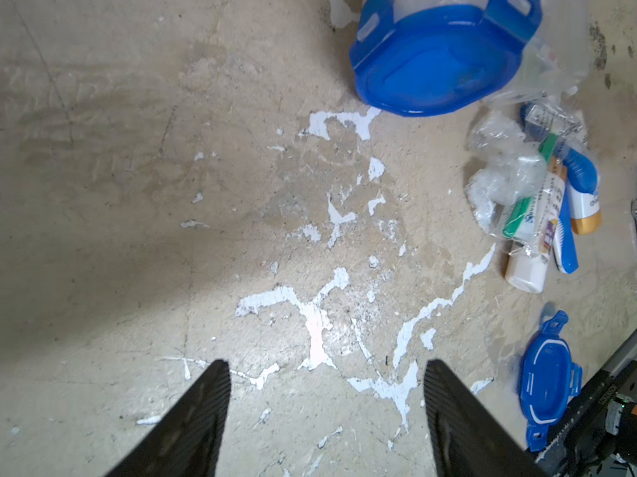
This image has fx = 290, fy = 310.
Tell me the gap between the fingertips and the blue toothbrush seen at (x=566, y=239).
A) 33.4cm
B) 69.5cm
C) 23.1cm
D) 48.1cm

A

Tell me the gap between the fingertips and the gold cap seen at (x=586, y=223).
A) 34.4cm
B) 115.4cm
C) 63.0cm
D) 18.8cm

A

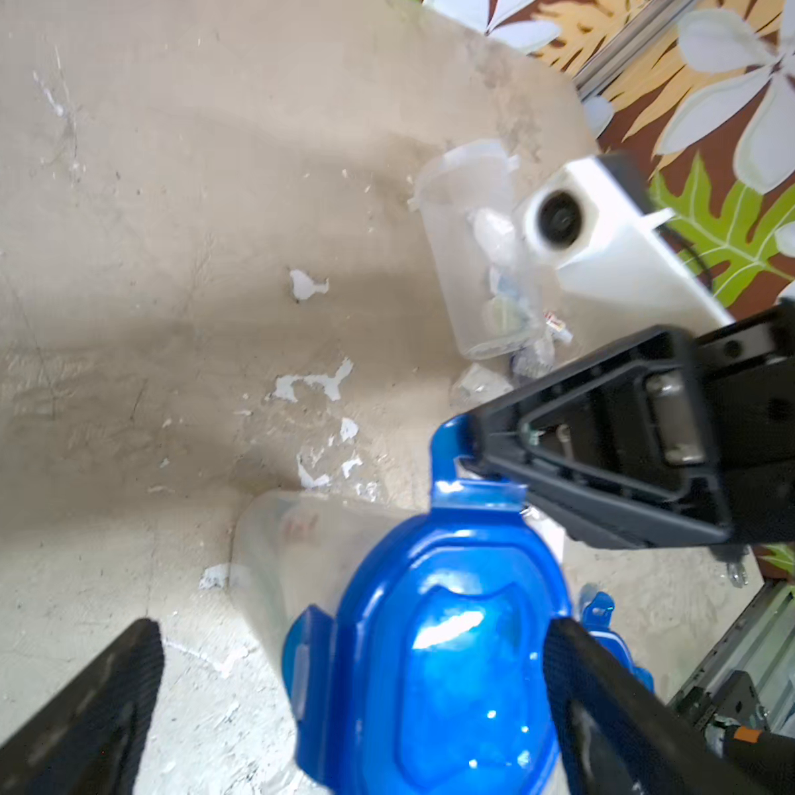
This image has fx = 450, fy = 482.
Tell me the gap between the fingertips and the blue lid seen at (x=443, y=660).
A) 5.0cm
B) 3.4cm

B

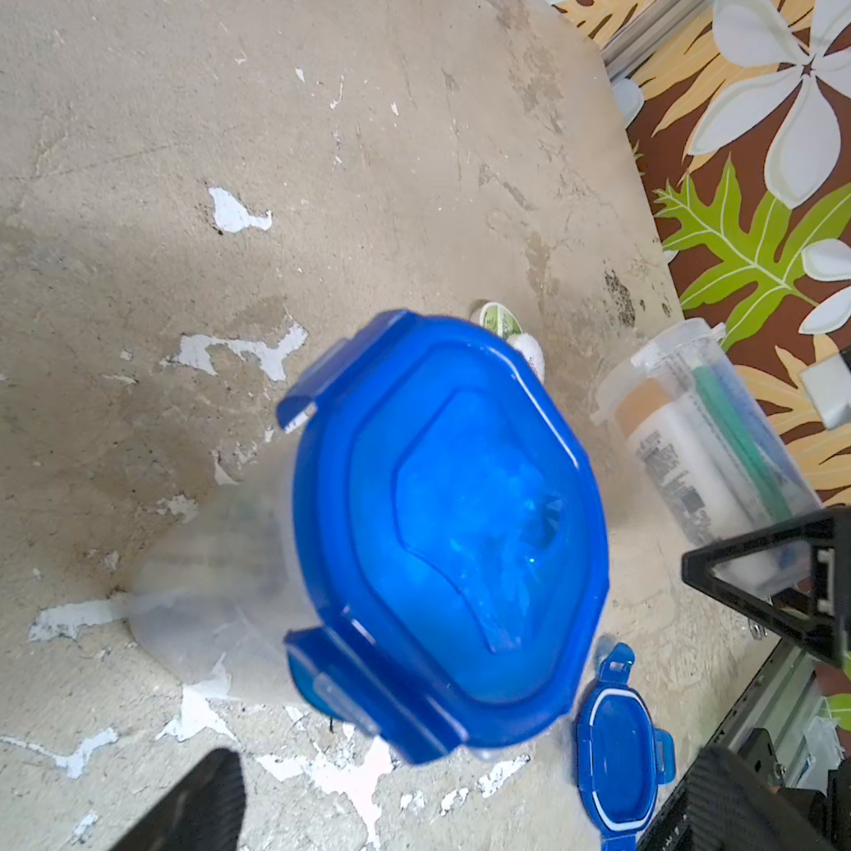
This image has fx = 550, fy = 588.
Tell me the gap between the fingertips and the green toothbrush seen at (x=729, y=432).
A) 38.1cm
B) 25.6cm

B

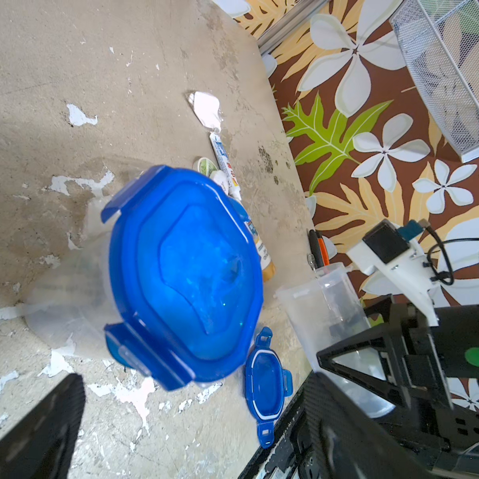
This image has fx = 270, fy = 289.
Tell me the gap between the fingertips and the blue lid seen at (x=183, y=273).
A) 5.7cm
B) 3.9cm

B

